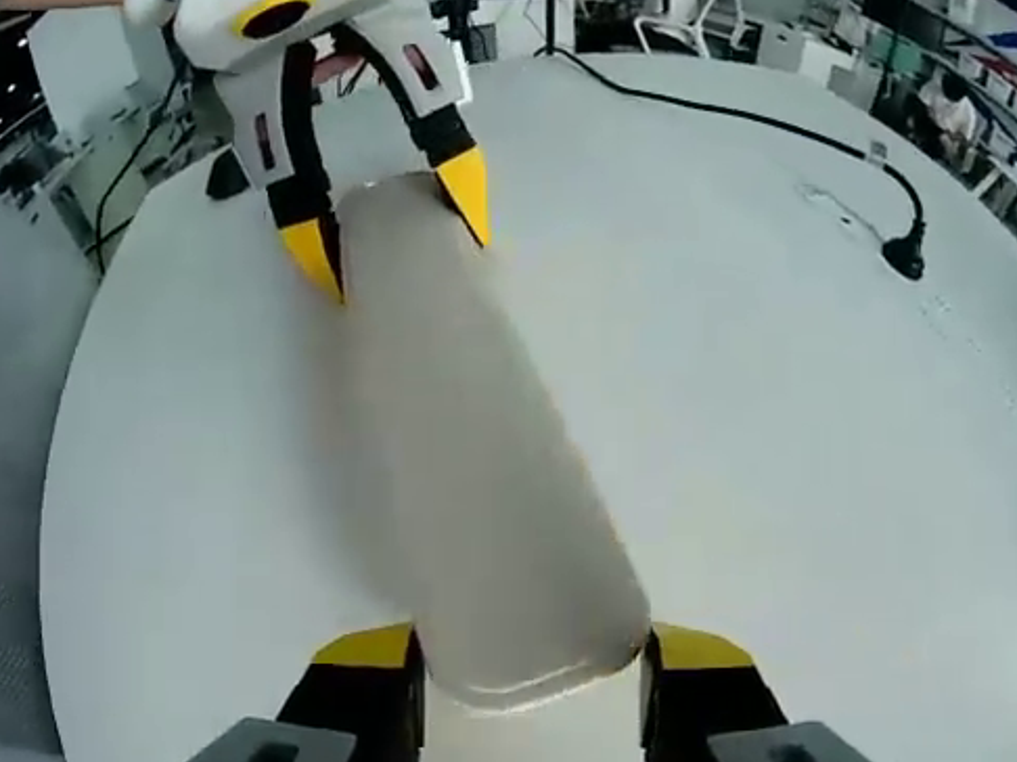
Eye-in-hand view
Query: how wide the case near x=469, y=465 is, in centimeters?
Result: about 5.3 cm
